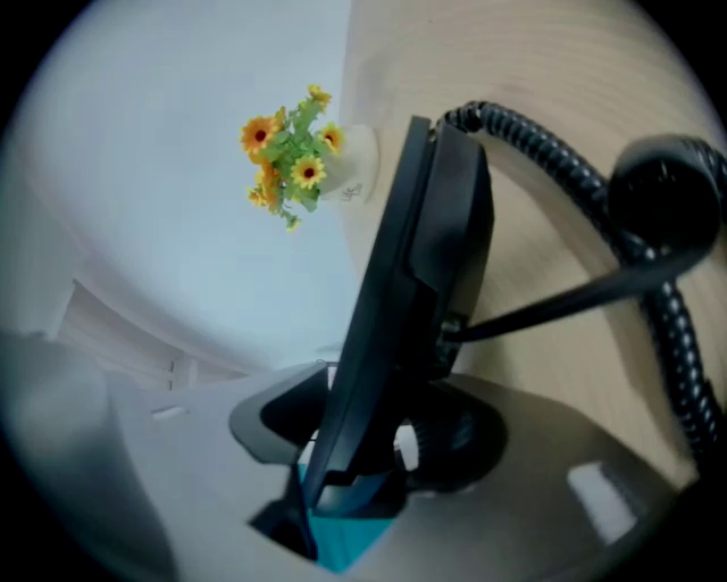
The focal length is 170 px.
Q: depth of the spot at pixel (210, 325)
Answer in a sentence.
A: The distance between the lens and the spot at pixel (210, 325) is 106.3 cm.
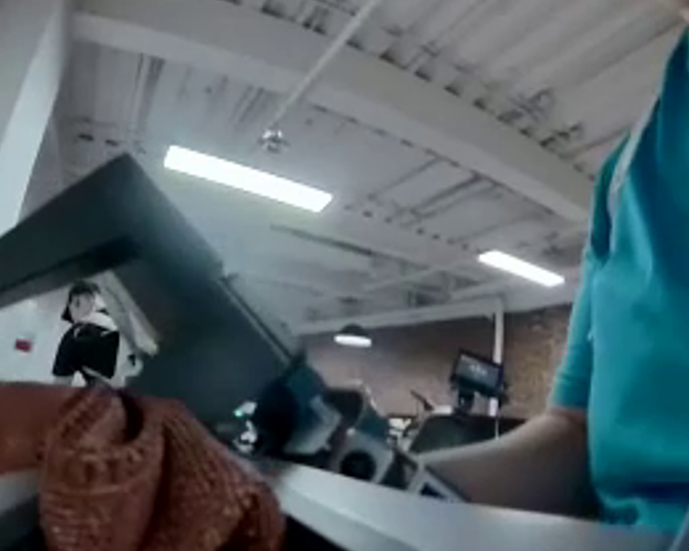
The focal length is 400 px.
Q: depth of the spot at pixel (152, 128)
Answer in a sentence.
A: The distance between the lens and the spot at pixel (152, 128) is 292.2 cm.
